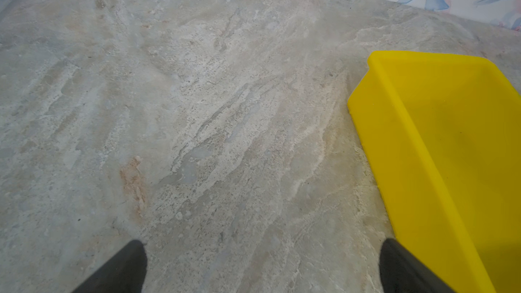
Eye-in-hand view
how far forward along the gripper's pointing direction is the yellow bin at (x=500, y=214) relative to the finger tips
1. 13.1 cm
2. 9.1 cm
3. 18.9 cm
1. 13.1 cm
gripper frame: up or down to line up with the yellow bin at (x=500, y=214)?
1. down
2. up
1. down
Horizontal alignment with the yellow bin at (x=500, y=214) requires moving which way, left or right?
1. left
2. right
2. right
